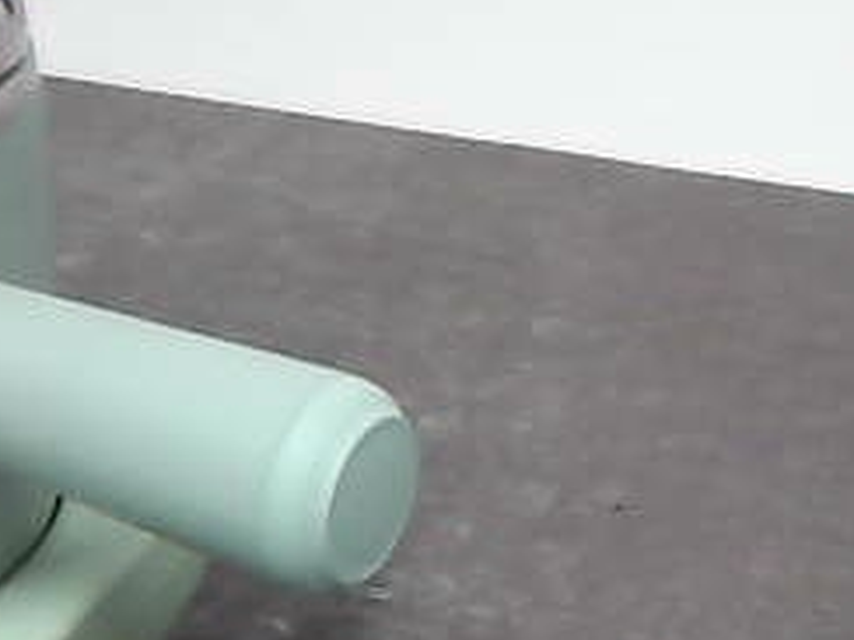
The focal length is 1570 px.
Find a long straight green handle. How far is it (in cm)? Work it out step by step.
Position in the image: (253, 456)
Endpoints: (104, 508), (156, 327)
Span in the image = √((156 − 104)² + (508 − 327)²) = 188 px
Actual span ≈ 2.8 cm
Distance = focal length × actual span / span in the image = 1570 × 2.8 / 188 = 23.4 cm
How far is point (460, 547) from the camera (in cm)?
42.2
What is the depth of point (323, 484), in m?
0.215
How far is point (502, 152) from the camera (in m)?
0.726
